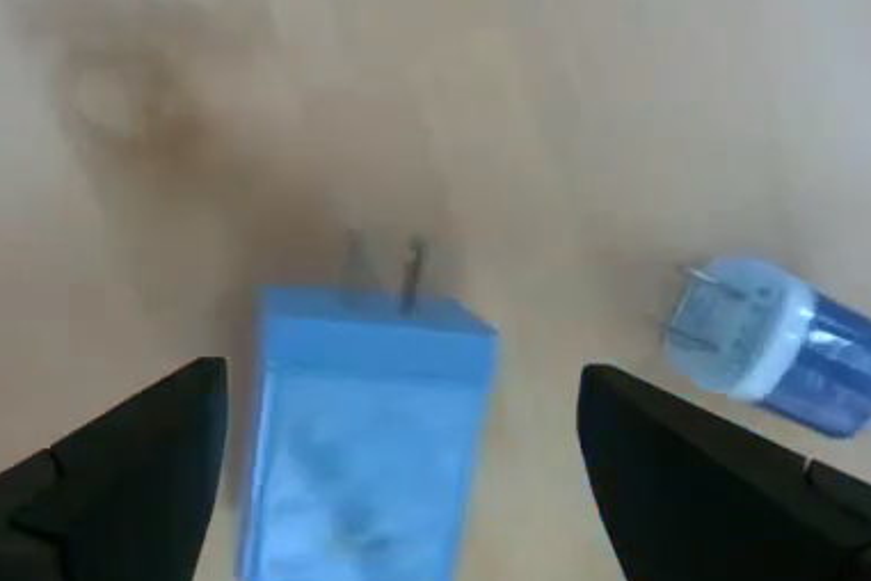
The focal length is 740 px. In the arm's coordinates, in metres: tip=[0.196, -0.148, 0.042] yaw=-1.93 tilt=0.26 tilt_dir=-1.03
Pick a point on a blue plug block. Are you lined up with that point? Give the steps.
Blue plug block: pixel (362, 442)
Where the gripper would land: (367, 352)
Error right in the picture ≈ -0.001 m
Error up in the picture ≈ -0.017 m
Picture right, in the arm's axes = (cos(yaw), sin(yaw)) = (cos(-1.93), sin(-1.93)) = (-0.352, -0.936)
Picture up, in the arm's axes = (-sin(yaw), cos(yaw)) = (0.936, -0.352)
Move = error right * picture right + error up * picture up = -0.001 * (-0.352, -0.936) + (-0.017) * (0.936, -0.352) = (-0.016, 0.007) m
New position = tip + move = (0.196, -0.148) + (-0.016, 0.007) = (0.180, -0.141) m
Distance to move = sqrt((-0.016)^2 + 0.007^2) = 0.017 m
Lined up (within 0.02 m)? 0.017 < 0.02, so yes
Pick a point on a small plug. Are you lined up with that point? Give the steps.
Small plug: pixel (782, 339)
Where the gripper would land: (367, 352)
Error right in the picture ≈ 0.089 m
Error up in the picture ≈ -0.003 m
Picture right, in the arm's axes = (cos(yaw), sin(yaw)) = (cos(-1.93), sin(-1.93)) = (-0.352, -0.936)
Picture up, in the arm's axes = (-sin(yaw), cos(yaw)) = (0.936, -0.352)
Move = error right * picture right + error up * picture up = 0.089 * (-0.352, -0.936) + (-0.003) * (0.936, -0.352) = (-0.034, -0.082) m
New position = tip + move = (0.196, -0.148) + (-0.034, -0.082) = (0.162, -0.230) m
Distance to move = sqrt((-0.034)^2 + (-0.082)^2) = 0.089 m
Lined up (within 0.02 m)? 0.089 >= 0.02, so no
